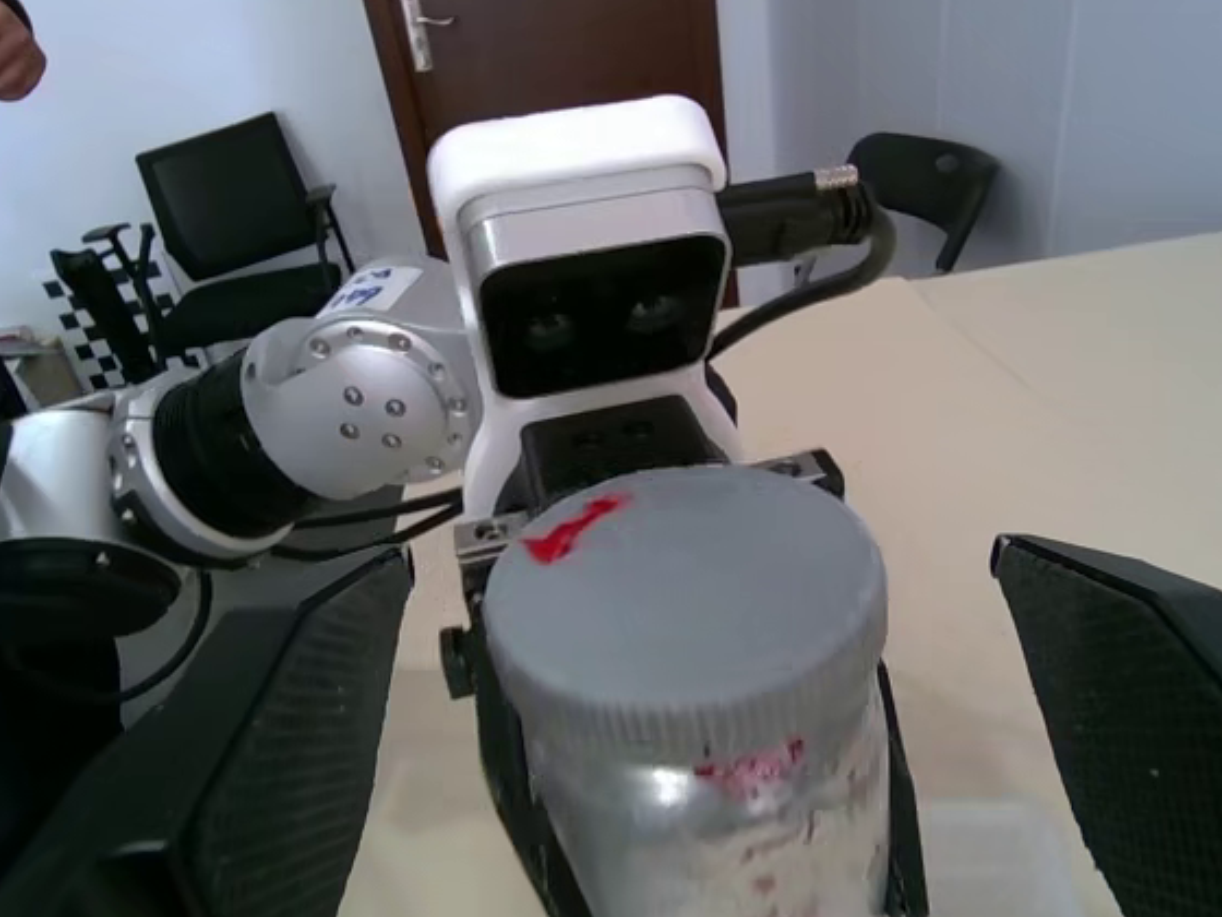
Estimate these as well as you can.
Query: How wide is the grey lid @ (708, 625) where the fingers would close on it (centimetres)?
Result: 4.3 cm
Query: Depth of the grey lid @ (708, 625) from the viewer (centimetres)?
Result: 8.8 cm
